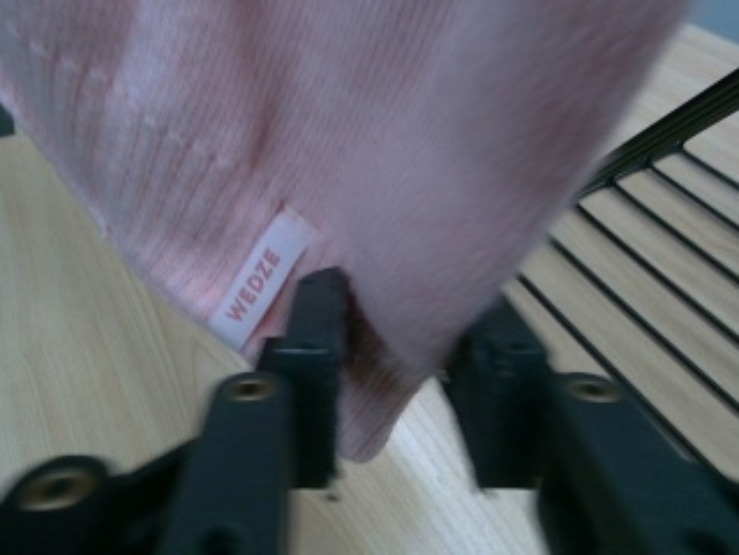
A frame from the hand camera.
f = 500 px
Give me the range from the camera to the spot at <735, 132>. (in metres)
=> 0.344 metres
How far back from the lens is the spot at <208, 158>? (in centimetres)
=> 12.4 centimetres
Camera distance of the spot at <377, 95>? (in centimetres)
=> 9.7 centimetres
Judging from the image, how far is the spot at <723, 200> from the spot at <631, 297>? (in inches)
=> 4.1 inches
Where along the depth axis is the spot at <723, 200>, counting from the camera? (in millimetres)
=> 307 millimetres
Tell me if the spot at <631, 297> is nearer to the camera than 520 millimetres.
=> yes
